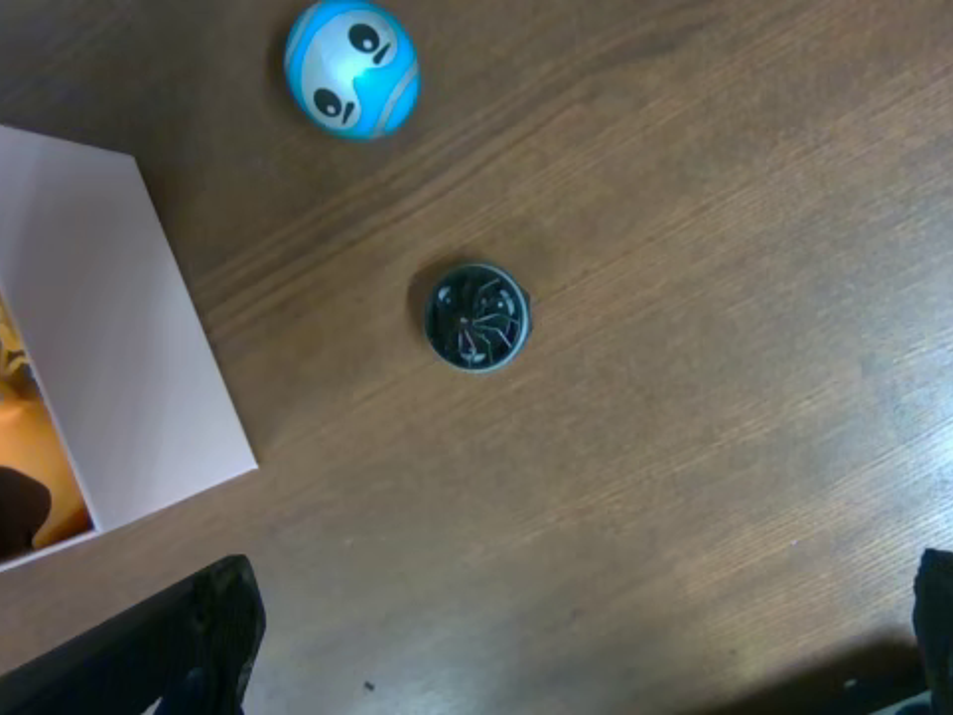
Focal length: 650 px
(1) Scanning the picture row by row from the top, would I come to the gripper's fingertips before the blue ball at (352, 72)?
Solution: No.
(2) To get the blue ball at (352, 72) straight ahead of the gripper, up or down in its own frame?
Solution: The gripper should go up.
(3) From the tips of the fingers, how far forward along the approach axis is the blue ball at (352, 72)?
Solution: 22.8 cm from the fingertips.
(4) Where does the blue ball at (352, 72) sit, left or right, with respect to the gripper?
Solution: Left!
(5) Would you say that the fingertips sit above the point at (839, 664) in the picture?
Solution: Yes.
